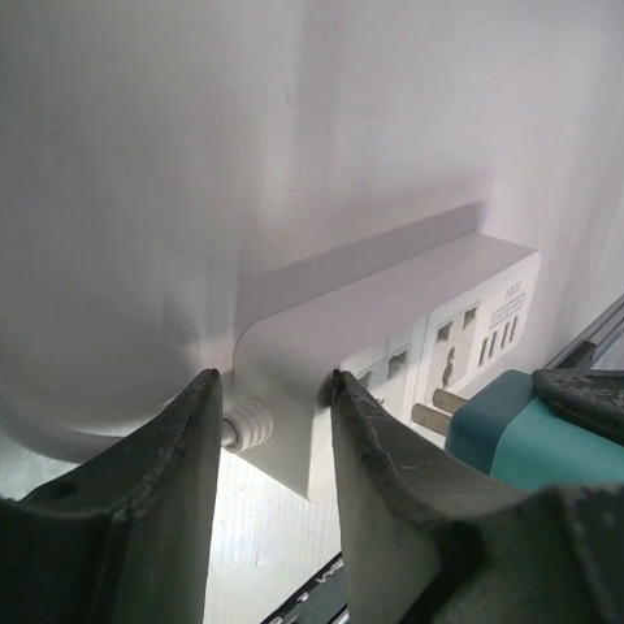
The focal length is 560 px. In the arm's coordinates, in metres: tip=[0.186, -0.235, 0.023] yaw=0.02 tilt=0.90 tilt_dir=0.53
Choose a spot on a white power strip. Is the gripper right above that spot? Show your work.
White power strip: pixel (417, 324)
Where the gripper would land: (274, 380)
Gap right in the picture ≈ 0.052 m
Gap up in the picture ≈ 0.000 m
Picture right, in the arm's axes = (cos(yaw), sin(yaw)) = (cos(0.02), sin(0.02)) = (1.000, 0.020)
Picture up, in the arm's axes = (-sin(yaw), cos(yaw)) = (-0.020, 1.000)
Move = gap right × picture right + gap up × picture up = 0.052 × (1.000, 0.020) + 0.000 × (-0.020, 1.000) = (0.052, 0.001) m
New position = tip + move = (0.186, -0.235) + (0.052, 0.001) = (0.238, -0.234) m
Length of the move = √(0.052² + 0.001²) = 0.052 m
Lined up (within 0.02 m)? 0.052 ≥ 0.02, so no
